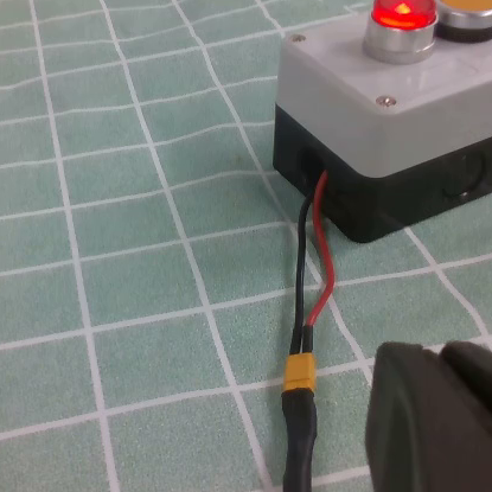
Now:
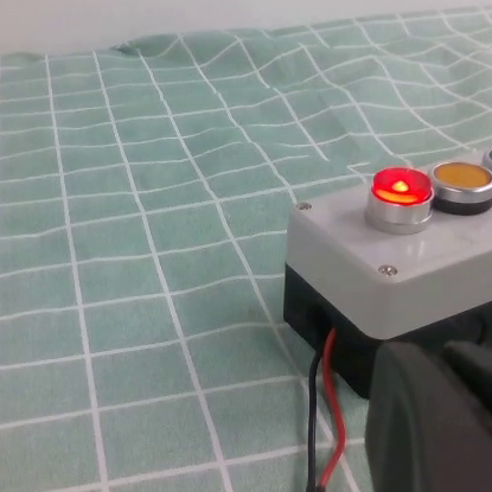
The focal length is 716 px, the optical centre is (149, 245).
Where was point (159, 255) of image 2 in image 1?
[142, 105]
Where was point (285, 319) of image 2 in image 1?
[274, 166]
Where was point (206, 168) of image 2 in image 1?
[192, 13]
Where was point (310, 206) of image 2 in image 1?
[303, 38]
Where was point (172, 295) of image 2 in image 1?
[156, 146]
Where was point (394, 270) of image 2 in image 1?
[392, 101]
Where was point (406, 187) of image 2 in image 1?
[408, 10]
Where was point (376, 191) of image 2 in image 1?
[376, 16]
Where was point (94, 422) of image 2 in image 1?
[76, 272]
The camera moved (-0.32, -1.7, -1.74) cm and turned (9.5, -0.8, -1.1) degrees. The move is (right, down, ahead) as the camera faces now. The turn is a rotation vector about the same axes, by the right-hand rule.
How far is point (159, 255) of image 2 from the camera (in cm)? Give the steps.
Same point in image 1: (142, 105)
Lens distortion: small
Corrected for the turn = (142, 105) rotated by (-9.5, 0.8, 1.1) degrees = (154, 225)
Shift in y = 225 - 255 = -30 px
Pixels from centre = 225 - 245 = -20 px
Depth = (focal length * move down - pixels from centre * move ahead) / shift = (716 * (-1.7) - (-20) * (-1.74)) / (-30) = (-1217.2 - 34.8) / (-30) = -1252 / (-30) = 41.7 cm
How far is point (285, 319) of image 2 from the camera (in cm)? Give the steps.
Same point in image 1: (274, 166)
Lens distortion: small
Corrected for the turn = (274, 166) rotated by (-9.5, 0.8, 1.1) degrees = (284, 288)
Shift in y = 288 - 319 = -31 px
Pixels from centre = 288 - 245 = 43 px
Depth = (focal length * move down - pixels from centre * move ahead) / shift = (716 * (-1.7) - 43 * (-1.74)) / (-31) = (-1217.2 - (-74.82)) / (-31) = -1142.38 / (-31) = 36.9 cm
